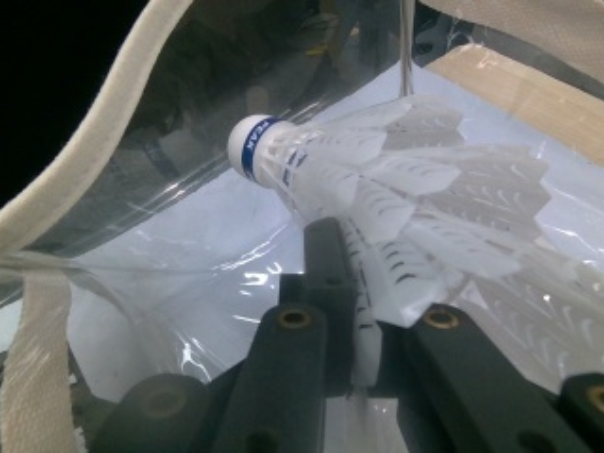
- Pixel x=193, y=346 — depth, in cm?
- Depth: 26.1 cm.
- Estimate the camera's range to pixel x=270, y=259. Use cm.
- 29.7 cm from the camera.
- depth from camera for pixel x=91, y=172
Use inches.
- Looks like 4.0 in.
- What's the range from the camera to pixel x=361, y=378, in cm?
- Around 7.6 cm.
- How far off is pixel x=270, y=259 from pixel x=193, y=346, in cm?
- ~7.9 cm
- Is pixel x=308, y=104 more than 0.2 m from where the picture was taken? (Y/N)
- Y
